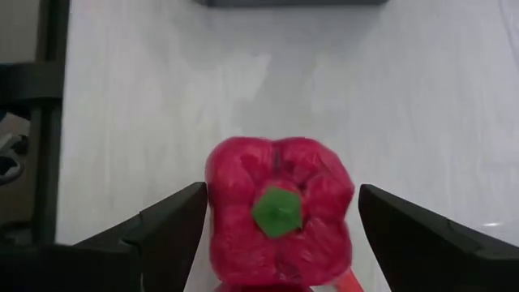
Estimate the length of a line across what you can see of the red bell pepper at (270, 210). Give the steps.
True size ≈ 4.8 cm
Opposite edges: (213, 210), (345, 212)
Size in the image = √((345 - 213)² + (212 - 210)²) = 132 px
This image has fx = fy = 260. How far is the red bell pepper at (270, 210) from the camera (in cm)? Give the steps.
Distance from the camera = focal length × true size / size in the image = 260 × 4.8 / 132 = 9.5 cm
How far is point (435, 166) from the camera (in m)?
0.194
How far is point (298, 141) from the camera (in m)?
0.104
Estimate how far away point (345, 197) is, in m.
0.096
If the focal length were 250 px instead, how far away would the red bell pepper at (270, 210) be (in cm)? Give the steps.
Distance from the camera = focal length × true size / size in the image = 250 × 4.8 / 132 = 9.1 cm
